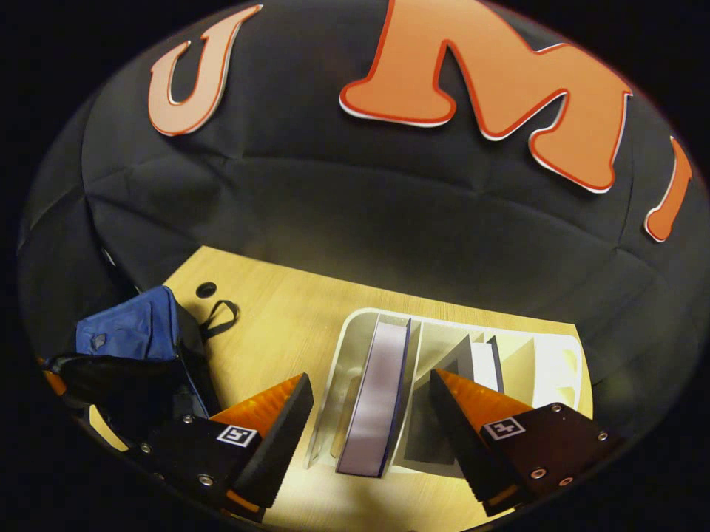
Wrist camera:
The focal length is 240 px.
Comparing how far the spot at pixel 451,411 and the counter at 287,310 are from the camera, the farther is the counter at 287,310.
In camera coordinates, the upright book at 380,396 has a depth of 16.1 centimetres.
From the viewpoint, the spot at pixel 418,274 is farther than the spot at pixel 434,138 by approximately 21.9 centimetres.
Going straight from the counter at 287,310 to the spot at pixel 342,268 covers 14.9 centimetres.
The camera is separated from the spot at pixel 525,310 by 44.5 centimetres.
